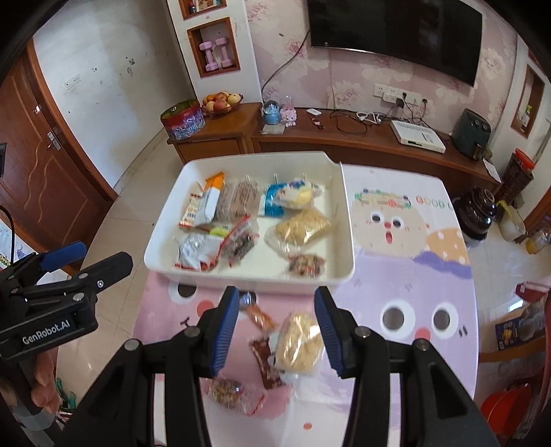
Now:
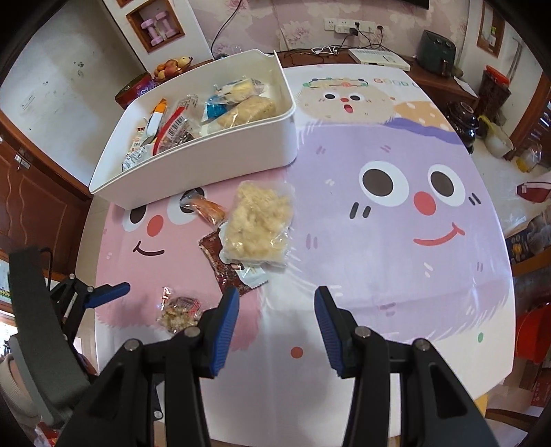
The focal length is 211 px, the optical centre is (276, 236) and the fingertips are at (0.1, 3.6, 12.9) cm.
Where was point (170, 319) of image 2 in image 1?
[220, 396]
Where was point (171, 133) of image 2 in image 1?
[234, 235]
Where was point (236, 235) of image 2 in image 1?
[285, 352]
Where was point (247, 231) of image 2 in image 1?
[293, 351]
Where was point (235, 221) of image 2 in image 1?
[285, 342]
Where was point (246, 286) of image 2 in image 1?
[283, 382]
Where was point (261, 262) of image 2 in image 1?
[299, 372]
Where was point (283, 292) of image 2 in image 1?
[307, 389]
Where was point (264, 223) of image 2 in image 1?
[306, 346]
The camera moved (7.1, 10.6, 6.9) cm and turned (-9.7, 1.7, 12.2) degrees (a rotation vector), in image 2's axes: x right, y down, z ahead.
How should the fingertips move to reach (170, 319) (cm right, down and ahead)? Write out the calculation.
In image 1: (220, 396)
Lens distortion: too large to triangulate
Depth by eye ~ 19.0 cm
Right of the camera ~ -11.2 cm
Down from the camera ~ 8.8 cm
Offset = (right, down, depth) - fingertips = (-11.2, 8.8, 19.0) - (0.1, 3.6, 12.9) = (-11.3, 5.2, 6.1) cm
Would closing now pinch that exact spot? no
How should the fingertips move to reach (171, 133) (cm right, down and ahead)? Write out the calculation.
In image 1: (234, 235)
Lens distortion: too large to triangulate
Depth by eye ~ 24.7 cm
Right of the camera ~ -15.0 cm
Down from the camera ~ -14.7 cm
Offset = (right, down, depth) - fingertips = (-15.0, -14.7, 24.7) - (0.1, 3.6, 12.9) = (-15.1, -18.3, 11.8) cm
Would closing now pinch that exact spot? no
